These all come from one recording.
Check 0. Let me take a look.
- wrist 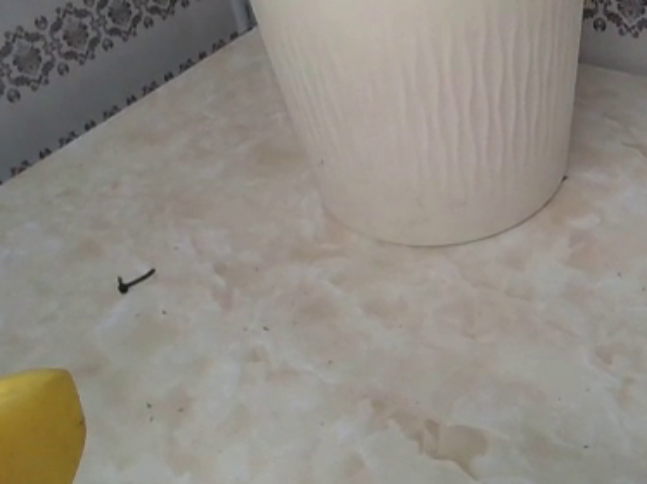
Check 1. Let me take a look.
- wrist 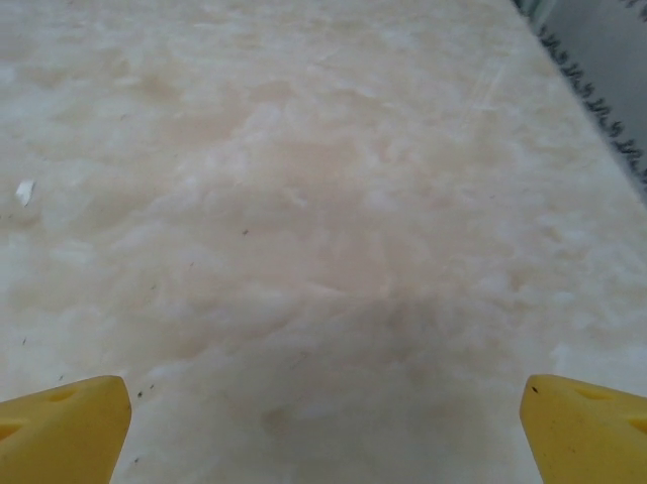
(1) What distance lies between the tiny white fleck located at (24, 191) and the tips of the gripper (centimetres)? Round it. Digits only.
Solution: 22
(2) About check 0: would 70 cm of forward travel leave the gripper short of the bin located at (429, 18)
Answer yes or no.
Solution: no
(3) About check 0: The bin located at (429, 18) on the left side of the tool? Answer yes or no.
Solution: no
